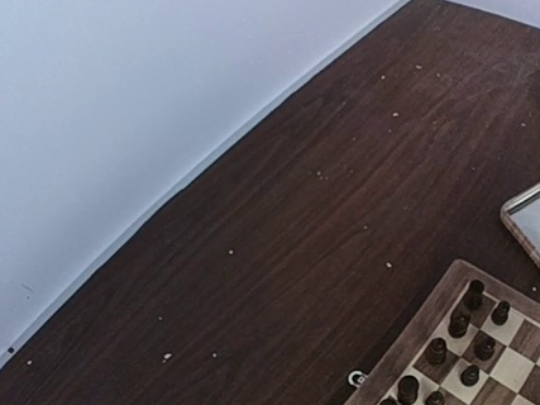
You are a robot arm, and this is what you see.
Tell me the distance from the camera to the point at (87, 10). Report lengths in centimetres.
40.4 centimeters
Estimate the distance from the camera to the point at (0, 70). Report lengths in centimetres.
36.9 centimeters
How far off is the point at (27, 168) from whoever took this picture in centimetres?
43.8 centimeters
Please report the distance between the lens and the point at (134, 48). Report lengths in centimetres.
46.6 centimeters
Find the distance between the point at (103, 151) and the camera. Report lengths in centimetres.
49.8 centimeters
